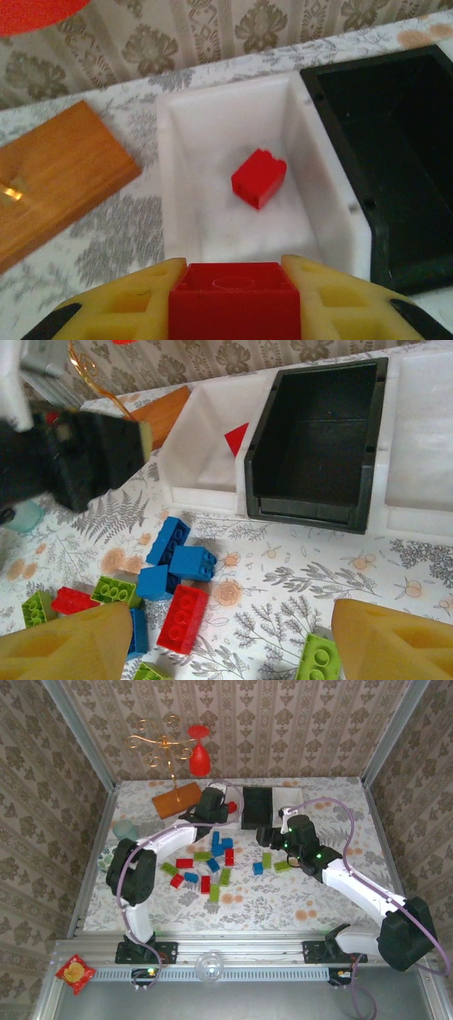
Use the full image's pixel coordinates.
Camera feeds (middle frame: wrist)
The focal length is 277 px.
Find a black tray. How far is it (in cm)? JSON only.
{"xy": [319, 432], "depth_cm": 36.4}
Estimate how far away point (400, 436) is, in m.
0.316
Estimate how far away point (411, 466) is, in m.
0.294
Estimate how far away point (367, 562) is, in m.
0.267
